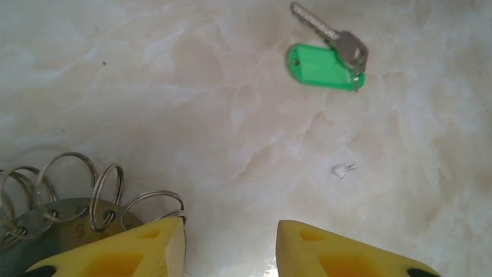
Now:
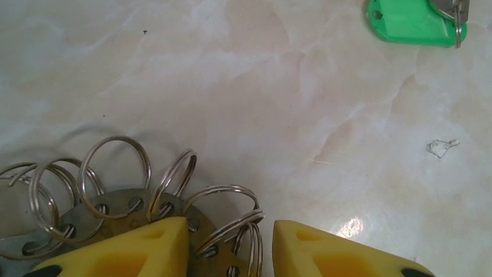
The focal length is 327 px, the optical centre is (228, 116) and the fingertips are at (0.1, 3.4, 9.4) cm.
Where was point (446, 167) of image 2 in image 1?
[346, 186]
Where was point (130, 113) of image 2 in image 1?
[85, 131]
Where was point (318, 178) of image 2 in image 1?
[242, 191]
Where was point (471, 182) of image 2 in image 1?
[365, 198]
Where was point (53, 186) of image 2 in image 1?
[13, 191]
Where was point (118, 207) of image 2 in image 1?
[67, 212]
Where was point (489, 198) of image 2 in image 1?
[378, 212]
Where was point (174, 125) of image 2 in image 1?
[123, 142]
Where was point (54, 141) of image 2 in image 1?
[17, 151]
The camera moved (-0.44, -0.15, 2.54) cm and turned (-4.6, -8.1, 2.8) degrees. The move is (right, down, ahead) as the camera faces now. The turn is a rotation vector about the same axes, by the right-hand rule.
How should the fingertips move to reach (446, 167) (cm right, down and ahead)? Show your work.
Same point in image 1: (346, 186)
Lens distortion: small
Corrected for the turn = (346, 186) rotated by (4.6, 8.1, -2.8) degrees = (402, 155)
Parallax in x = 402 - 446 = -44 px
Pixels from centre = 402 - 228 = 174 px
Depth = (focal length * move right - pixels from centre * move ahead) / parallax = (327 * (-0.44) - 174 * 2.54) / (-44) = (-143.88 - 441.96) / (-44) = -585.84 / (-44) = 13.3 cm
Right of the camera = (x - centre x) * depth / focal length = (446 - 228) * 13.3 / 327 = 8.9 cm
Down from the camera = (y - centre y) * depth / focal length = (167 - 116) * 13.3 / 327 = 2.1 cm
From the fingertips = (right, down, depth) - fingertips = (8.9, 2.1, 13.3) - (0.1, 3.4, 9.4) = (8.8, -1.3, 3.9) cm
Between the fingers? no
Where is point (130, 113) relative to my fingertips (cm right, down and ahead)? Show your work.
Same point in image 1: (85, 131)
Lens distortion: small
Corrected for the turn = (85, 131) rotated by (4.6, 8.1, -2.8) degrees = (138, 110)
Parallax in x = 138 - 130 = 8 px, too small to triangulate
Depth ≈ 10.0 cm
Right of the camera = (x - centre x) * depth / focal length = (130 - 228) * 10.0 / 327 = -3.0 cm
Down from the camera = (y - centre y) * depth / focal length = (113 - 116) * 10.0 / 327 = -0.1 cm
From the fingertips = (right, down, depth) - fingertips = (-3.0, -0.1, 10.0) - (0.1, 3.4, 9.4) = (-3.1, -3.5, 0.6) cm
Between the fingers? no
